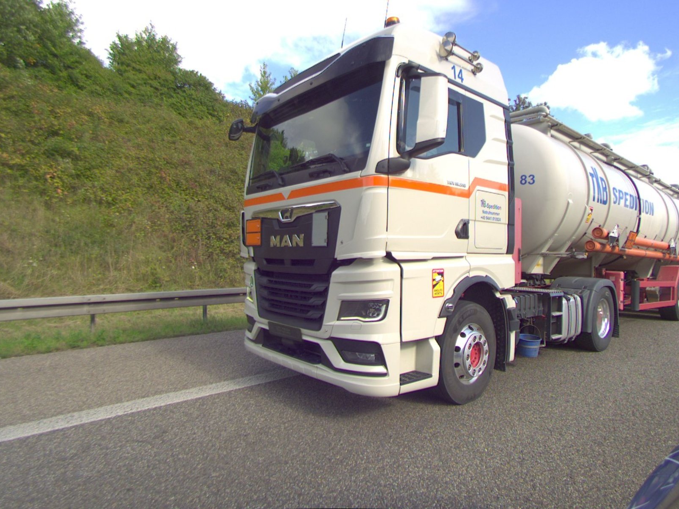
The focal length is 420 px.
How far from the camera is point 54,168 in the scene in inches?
516

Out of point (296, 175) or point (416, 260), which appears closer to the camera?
point (416, 260)

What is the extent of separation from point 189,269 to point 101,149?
7.14 meters

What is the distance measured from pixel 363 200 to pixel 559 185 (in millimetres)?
3818

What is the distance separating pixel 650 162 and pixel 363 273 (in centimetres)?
960

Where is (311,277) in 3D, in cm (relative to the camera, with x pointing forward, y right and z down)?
(426, -28, 23)

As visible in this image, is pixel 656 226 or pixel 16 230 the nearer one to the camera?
pixel 656 226

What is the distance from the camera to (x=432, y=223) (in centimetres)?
376

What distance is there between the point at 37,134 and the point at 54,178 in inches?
70.3

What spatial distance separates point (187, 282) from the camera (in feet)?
39.0

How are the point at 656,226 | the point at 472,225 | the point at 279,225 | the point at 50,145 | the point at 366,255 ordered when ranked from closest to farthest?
1. the point at 366,255
2. the point at 472,225
3. the point at 279,225
4. the point at 656,226
5. the point at 50,145

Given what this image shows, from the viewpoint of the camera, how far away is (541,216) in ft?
19.9

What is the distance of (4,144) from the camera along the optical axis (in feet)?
43.9

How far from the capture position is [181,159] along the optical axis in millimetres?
16350

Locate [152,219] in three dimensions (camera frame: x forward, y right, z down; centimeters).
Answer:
(1331, -589, -108)

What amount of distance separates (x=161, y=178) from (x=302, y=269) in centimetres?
1267

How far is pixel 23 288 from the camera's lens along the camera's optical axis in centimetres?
952

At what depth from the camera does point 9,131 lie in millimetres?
13268

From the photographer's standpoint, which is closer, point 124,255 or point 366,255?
point 366,255

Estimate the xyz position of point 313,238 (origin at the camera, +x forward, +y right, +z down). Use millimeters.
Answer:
(4084, -253, -151)

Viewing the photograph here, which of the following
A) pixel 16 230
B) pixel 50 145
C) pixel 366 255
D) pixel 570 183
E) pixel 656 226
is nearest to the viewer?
pixel 366 255

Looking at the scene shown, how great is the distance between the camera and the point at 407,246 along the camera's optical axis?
3.59 metres

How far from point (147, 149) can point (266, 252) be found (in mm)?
14325
